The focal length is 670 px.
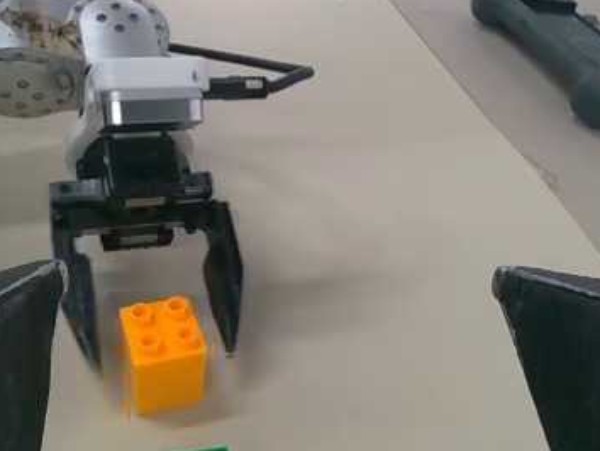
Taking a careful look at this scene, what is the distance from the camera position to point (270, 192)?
1.353 ft

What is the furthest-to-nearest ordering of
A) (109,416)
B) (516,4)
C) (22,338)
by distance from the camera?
(516,4), (109,416), (22,338)

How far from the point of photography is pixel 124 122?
0.903 ft

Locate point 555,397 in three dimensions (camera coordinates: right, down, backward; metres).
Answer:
(0.033, 0.022, -0.091)

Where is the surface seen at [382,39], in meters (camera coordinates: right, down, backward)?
(0.073, -0.166, -0.607)

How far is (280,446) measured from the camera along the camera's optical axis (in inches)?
11.38

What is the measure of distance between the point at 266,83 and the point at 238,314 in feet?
0.47

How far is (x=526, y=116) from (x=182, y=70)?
34.2 cm

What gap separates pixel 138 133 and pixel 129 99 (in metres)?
0.02

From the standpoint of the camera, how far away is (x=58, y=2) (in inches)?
13.28

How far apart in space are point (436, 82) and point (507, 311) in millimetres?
482

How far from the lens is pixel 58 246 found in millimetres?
297

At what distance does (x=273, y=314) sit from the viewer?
1.124ft

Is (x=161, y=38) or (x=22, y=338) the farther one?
(x=161, y=38)

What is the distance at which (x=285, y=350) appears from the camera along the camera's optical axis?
32.7 cm

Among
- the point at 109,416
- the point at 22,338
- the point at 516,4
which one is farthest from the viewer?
the point at 516,4

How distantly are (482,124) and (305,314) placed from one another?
0.830 ft

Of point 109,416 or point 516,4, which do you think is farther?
point 516,4

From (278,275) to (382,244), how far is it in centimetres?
6.9

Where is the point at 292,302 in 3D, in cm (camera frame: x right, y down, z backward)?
(-0.4, 4.0, -35.0)

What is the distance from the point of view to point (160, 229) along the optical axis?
0.32 meters

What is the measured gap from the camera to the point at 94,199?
0.29 m

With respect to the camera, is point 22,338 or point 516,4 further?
point 516,4
